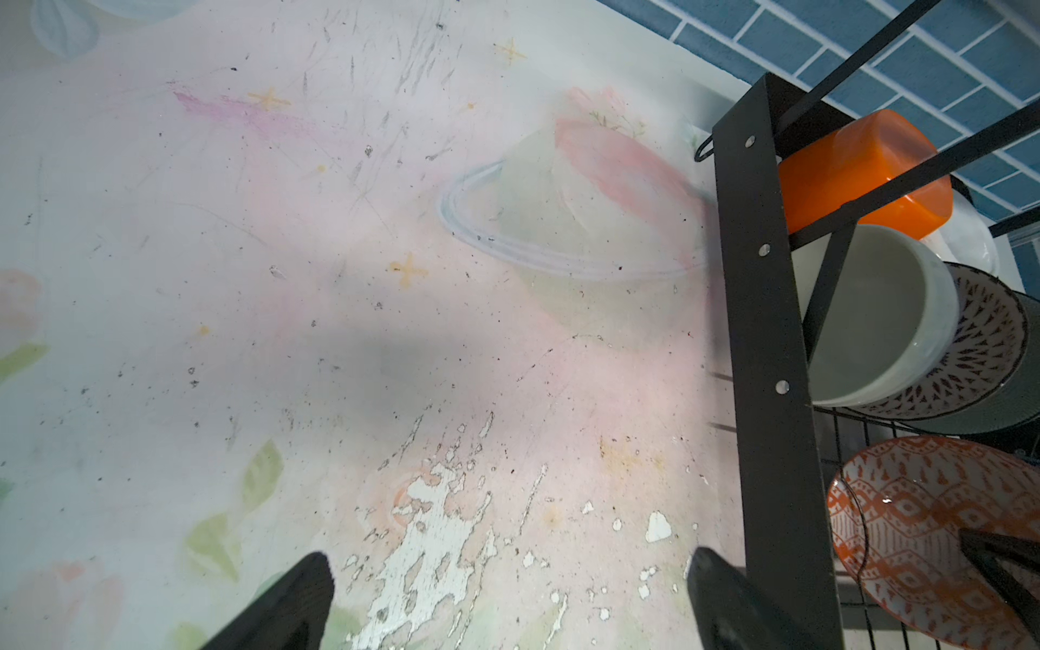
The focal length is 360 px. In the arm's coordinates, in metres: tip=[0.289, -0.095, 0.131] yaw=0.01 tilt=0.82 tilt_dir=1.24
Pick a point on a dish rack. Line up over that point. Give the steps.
Dish rack: at (778, 118)
Going straight down, the gripper lands at: (435, 508)
Gap right in the image ~ 0.255 m
Gap up in the image ~ 0.278 m
Image right, in the arm's axes = (cos(yaw), sin(yaw)) = (cos(0.01), sin(0.01)) = (1.000, 0.010)
Image up, in the arm's axes = (-sin(yaw), cos(yaw)) = (-0.010, 1.000)
Move = gap right * image right + gap up * image up = 0.255 * (1.000, 0.010) + 0.278 * (-0.010, 1.000) = (0.252, 0.281) m
Goal = tip + move = (0.289, -0.095) + (0.252, 0.281) = (0.541, 0.186) m
Distance to move = sqrt(0.252**2 + 0.281**2) = 0.377 m
Lined up before moving (within 0.02 m)? 0.377 >= 0.02, so no
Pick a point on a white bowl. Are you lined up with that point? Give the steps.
White bowl: at (890, 326)
Going straight down, the gripper lands at: (435, 508)
Gap right in the image ~ 0.243 m
Gap up in the image ~ 0.094 m
Image right, in the arm's axes = (cos(yaw), sin(yaw)) = (cos(0.01), sin(0.01)) = (1.000, 0.010)
Image up, in the arm's axes = (-sin(yaw), cos(yaw)) = (-0.010, 1.000)
Move = gap right * image right + gap up * image up = 0.243 * (1.000, 0.010) + 0.094 * (-0.010, 1.000) = (0.242, 0.096) m
Goal = tip + move = (0.289, -0.095) + (0.242, 0.096) = (0.531, 0.001) m
Distance to move = sqrt(0.242**2 + 0.096**2) = 0.260 m
Lined up (within 0.02 m)? 0.260 >= 0.02, so no
